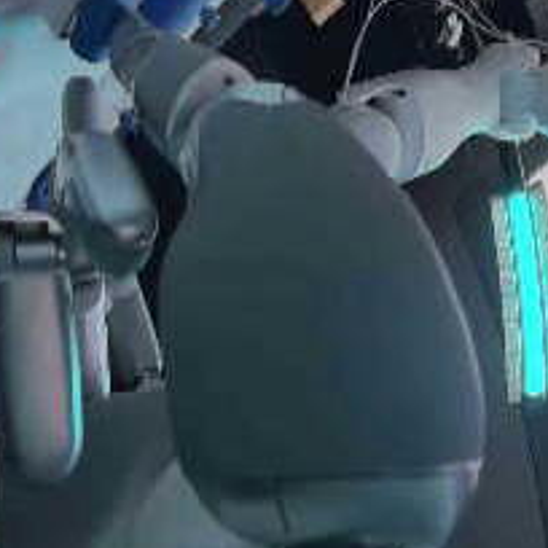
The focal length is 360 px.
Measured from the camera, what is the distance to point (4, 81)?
0.338ft

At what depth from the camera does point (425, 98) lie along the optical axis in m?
0.43

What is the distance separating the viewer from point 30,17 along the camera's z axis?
0.09 m

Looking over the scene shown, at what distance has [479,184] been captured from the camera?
263.2 centimetres

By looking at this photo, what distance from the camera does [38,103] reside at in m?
0.15

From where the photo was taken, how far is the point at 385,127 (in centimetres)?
40.2

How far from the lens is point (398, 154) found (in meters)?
0.42

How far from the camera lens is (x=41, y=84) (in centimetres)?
13.4
